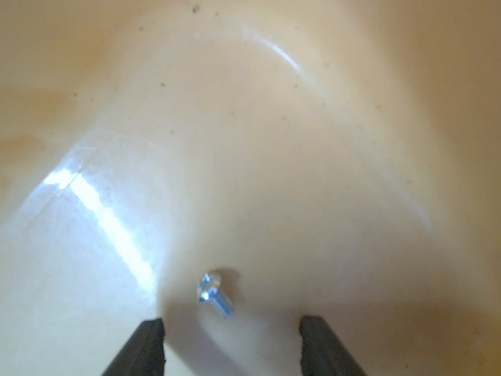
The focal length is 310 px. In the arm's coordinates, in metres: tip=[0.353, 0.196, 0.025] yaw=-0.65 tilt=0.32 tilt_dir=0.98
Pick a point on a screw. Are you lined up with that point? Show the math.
Screw: at (209, 293)
Spot straight below the gripper: (232, 316)
Error right in the image ≈ -0.008 m
Error up in the image ≈ 0.009 m
Image right, in the arm's axes = (cos(yaw), sin(yaw)) = (cos(-0.65), sin(-0.65)) = (0.796, -0.605)
Image up, in the arm's axes = (-sin(yaw), cos(yaw)) = (0.605, 0.796)
Move = error right · image right + error up · image up = -0.008 · (0.796, -0.605) + 0.009 · (0.605, 0.796) = (-0.001, 0.012) m
Target = tip + move = (0.353, 0.196) + (-0.001, 0.012) = (0.352, 0.208) m
Distance to move = √((-0.001)² + 0.012²) = 0.012 m
Lined up (within 0.02 m)? 0.012 < 0.02, so yes
